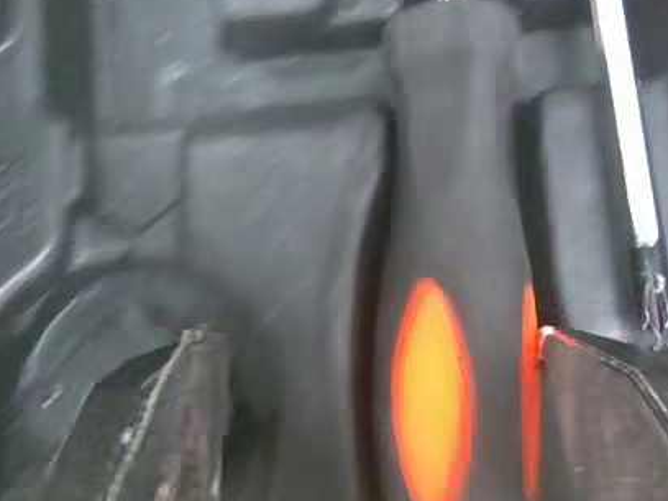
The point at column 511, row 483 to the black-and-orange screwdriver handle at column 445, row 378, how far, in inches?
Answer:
about 0.7 in
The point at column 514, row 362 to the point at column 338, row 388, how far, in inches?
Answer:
about 1.1 in
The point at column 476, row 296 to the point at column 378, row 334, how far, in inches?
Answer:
about 0.7 in
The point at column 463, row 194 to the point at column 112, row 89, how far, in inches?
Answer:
about 2.8 in
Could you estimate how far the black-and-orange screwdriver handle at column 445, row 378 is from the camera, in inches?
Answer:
about 3.4 in
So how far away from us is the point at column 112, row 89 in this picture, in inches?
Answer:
about 4.9 in
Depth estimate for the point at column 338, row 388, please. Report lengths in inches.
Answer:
about 4.0 in
